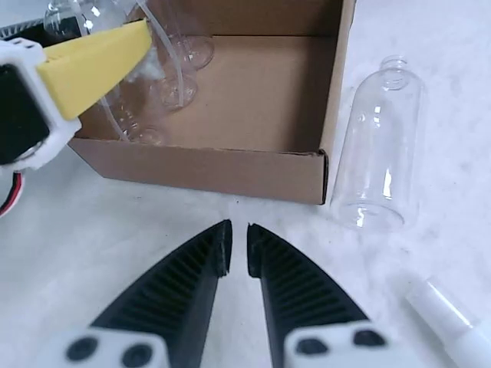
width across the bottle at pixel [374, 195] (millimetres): 46
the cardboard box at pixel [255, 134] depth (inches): 9.8
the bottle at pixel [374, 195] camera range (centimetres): 21.0
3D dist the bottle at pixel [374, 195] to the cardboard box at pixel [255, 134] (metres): 0.092
